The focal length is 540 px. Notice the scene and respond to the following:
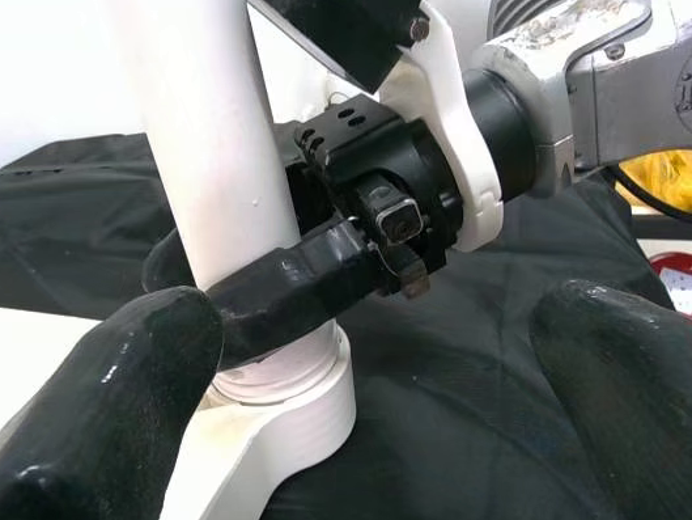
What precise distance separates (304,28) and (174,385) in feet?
0.33

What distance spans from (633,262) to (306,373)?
7.86 inches

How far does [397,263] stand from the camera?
0.16 metres

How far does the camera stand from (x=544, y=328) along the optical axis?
98mm

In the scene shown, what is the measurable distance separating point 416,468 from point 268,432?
56 mm

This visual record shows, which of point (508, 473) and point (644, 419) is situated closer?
point (644, 419)

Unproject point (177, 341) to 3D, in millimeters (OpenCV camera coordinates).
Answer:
(-26, 12, 80)

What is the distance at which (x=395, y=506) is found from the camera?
7.04 inches

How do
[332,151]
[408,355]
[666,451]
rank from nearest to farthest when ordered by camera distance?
[666,451] → [332,151] → [408,355]

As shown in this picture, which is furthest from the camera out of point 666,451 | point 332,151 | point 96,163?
point 96,163

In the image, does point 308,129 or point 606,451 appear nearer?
point 606,451

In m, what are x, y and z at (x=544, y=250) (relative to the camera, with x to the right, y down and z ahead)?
(0.108, -0.005, 0.295)

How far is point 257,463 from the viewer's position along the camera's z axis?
0.569 ft

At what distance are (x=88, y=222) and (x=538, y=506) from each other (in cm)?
33.4

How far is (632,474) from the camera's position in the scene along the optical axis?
0.07 meters

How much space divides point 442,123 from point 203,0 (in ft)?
0.24

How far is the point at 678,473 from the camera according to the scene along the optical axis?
0.07 meters

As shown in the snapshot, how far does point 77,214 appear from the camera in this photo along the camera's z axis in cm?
38.3

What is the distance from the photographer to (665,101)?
172 millimetres

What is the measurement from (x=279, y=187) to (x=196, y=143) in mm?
29

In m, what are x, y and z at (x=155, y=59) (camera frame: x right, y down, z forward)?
(-0.052, -0.055, 0.146)

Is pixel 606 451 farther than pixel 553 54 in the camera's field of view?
No

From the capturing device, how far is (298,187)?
19.0 cm
